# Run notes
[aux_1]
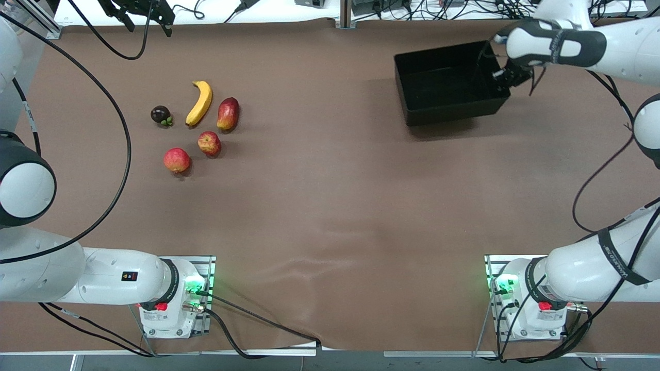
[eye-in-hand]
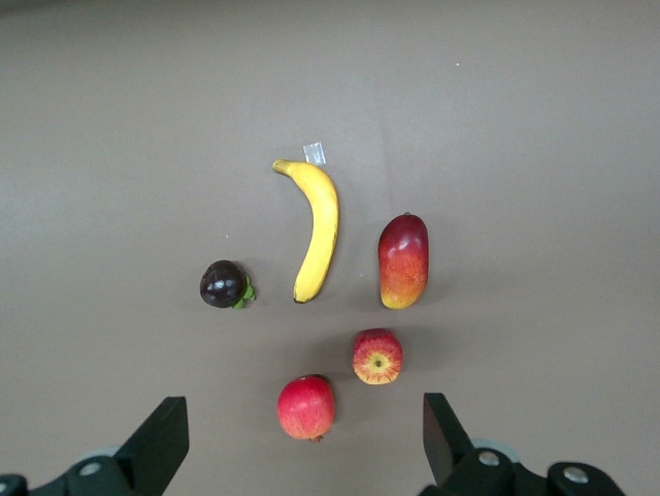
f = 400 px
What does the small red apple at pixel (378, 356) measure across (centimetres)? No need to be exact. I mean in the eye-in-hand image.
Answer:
6 cm
